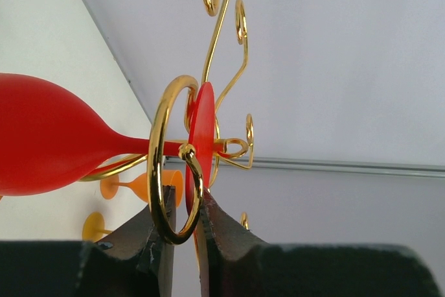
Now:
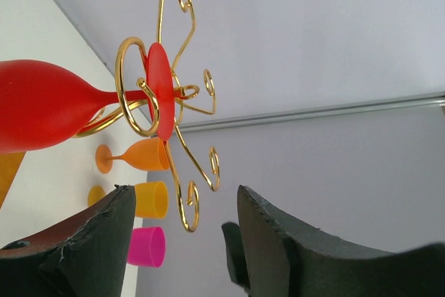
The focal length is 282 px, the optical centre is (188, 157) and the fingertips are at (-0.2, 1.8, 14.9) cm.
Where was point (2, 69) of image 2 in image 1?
out of view
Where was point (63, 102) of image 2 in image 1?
[62, 142]
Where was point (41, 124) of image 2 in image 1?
[26, 169]
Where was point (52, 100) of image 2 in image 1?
[47, 138]
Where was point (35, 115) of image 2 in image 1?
[20, 155]
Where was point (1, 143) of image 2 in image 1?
out of view
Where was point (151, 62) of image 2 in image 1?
[198, 109]
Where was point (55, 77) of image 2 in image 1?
[58, 106]
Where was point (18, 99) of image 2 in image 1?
[0, 130]
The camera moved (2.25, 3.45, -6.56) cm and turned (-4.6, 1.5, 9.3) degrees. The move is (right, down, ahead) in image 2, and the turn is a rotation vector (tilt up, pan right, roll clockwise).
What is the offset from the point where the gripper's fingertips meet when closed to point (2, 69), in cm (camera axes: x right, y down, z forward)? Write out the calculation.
Match in image 1: out of view, so can't triangulate
Estimated depth ≈ 22.1 cm
Right of the camera ≈ -14.8 cm
Down from the camera ≈ -7.0 cm
Offset = (right, down, depth) - fingertips = (-14.8, -7.0, 22.1) - (-0.2, 1.8, 14.9) = (-14.6, -8.8, 7.2) cm
Between the fingers? no
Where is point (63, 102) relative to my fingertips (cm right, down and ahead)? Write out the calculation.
Match in image 1: (62, 142)
Lens distortion: small
Corrected for the turn = (62, 142) rotated by (4.6, -1.5, -9.3) degrees = (50, 141)
Shift in y = 141 - 102 = 39 px
Pixels from centre = 141 - 157 = -16 px
Depth = (focal length * move down - pixels from centre * move ahead) / shift = (282 * 3.45 - (-16) * (-6.56)) / 39 = (972.9 - 104.96) / 39 = 867.94 / 39 = 22.3 cm
Right of the camera = (x - centre x) * depth / focal length = (63 - 188) * 22.3 / 282 = -9.9 cm
Down from the camera = (y - centre y) * depth / focal length = (102 - 157) * 22.3 / 282 = -4.3 cm
Offset = (right, down, depth) - fingertips = (-9.9, -4.3, 22.3) - (-0.2, 1.8, 14.9) = (-9.7, -6.1, 7.4) cm
Between the fingers? no
